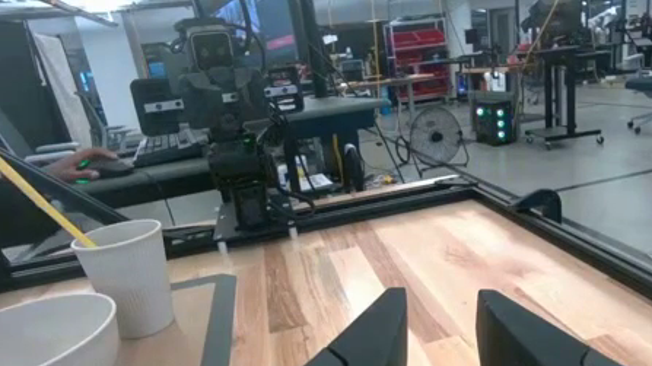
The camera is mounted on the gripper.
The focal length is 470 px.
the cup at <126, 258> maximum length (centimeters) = 12.5
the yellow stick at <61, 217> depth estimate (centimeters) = 43.7
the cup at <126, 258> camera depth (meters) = 0.460
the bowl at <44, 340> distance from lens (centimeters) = 43.5
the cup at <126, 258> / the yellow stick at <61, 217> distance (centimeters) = 6.6
